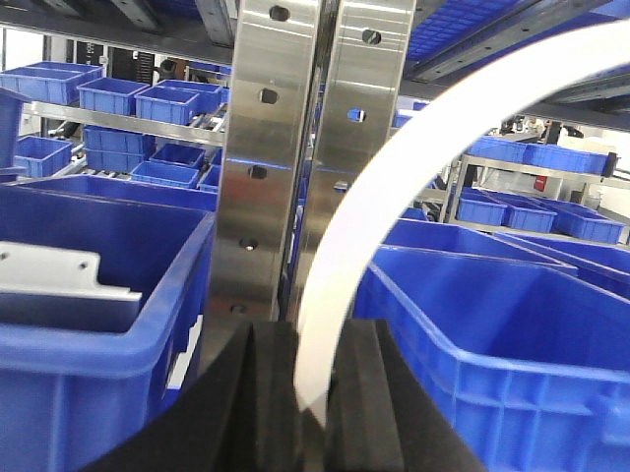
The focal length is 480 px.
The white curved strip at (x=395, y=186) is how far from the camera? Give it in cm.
about 10 centimeters
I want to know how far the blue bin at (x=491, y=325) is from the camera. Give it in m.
about 0.75 meters
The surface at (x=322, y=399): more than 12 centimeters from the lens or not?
no
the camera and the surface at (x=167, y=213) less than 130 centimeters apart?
yes
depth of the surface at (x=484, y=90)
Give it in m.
about 0.09 meters
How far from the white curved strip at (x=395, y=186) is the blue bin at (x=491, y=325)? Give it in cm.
about 73 centimeters
